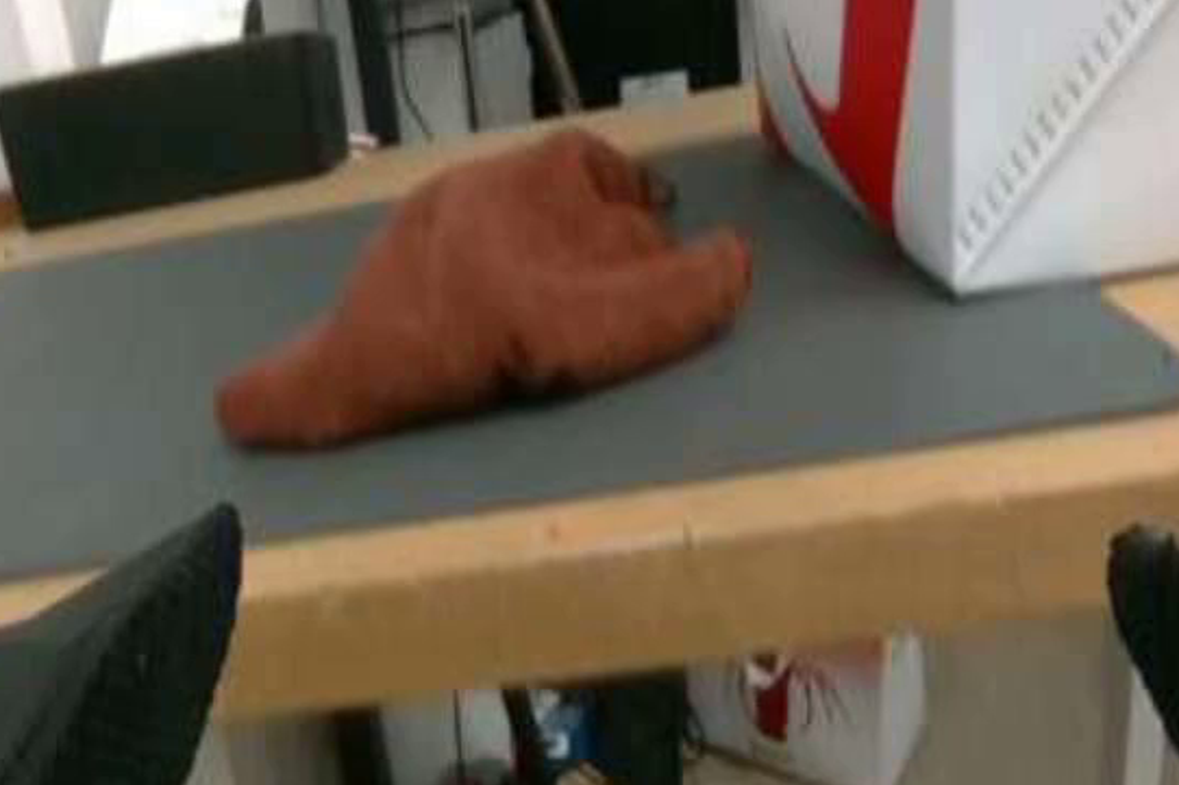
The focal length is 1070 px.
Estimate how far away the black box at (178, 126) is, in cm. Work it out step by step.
Actual size ≈ 24.3 cm
Edge pixels: (8, 159), (340, 96)
Apparent size = sqrt((340 - 8)^2 + (159 - 96)^2) = 338 px
Distance from the camera = focal length * actual size / apparent size = 1070 * 24.3 / 338 = 76.9 cm
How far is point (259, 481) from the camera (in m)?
0.274
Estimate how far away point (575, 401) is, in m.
0.284
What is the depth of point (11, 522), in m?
0.277
